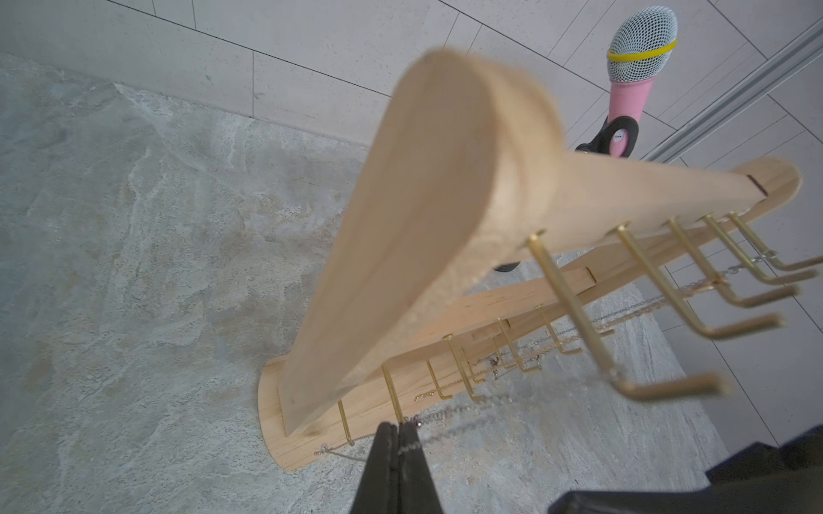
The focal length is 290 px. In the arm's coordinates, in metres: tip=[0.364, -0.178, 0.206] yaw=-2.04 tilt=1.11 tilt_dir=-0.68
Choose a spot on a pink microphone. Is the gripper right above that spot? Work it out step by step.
Pink microphone: pixel (644, 41)
Going straight down, the gripper lands at: (308, 459)
Error right in the image ≈ 0.195 m
Error up in the image ≈ 0.284 m
Image right, in the arm's axes = (cos(yaw), sin(yaw)) = (cos(-2.04), sin(-2.04)) = (-0.452, -0.892)
Image up, in the arm's axes = (-sin(yaw), cos(yaw)) = (0.892, -0.452)
Move = error right × image right + error up × image up = 0.195 × (-0.452, -0.892) + 0.284 × (0.892, -0.452) = (0.165, -0.302) m
Target = tip + move = (0.364, -0.178) + (0.165, -0.302) = (0.529, -0.480) m
Length of the move = √(0.165² + (-0.302)²) = 0.344 m
Lined up (within 0.02 m)? 0.344 ≥ 0.02, so no
